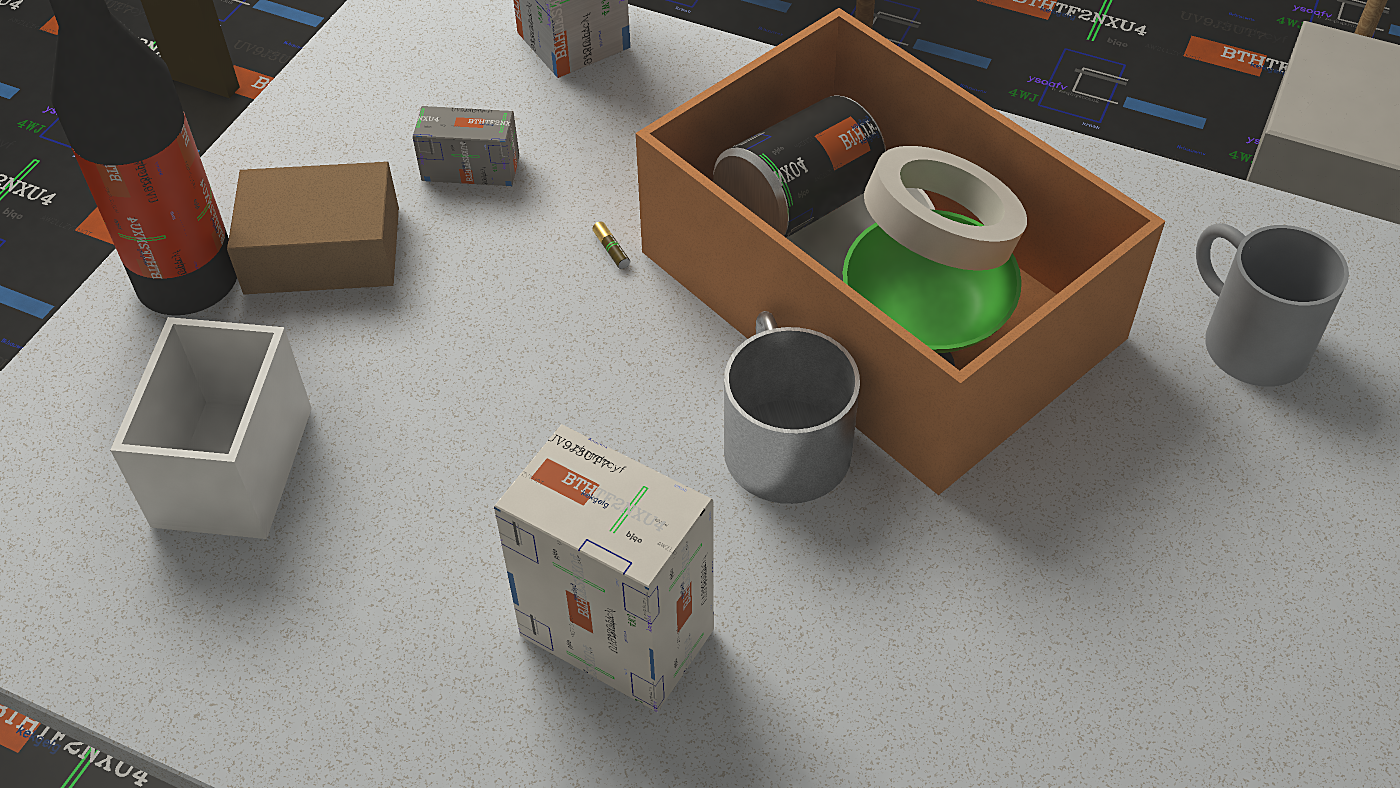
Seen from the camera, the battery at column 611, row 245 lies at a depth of 45.9 inches.
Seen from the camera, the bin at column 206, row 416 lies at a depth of 42.5 inches.
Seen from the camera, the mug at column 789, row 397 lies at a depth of 42.5 inches.
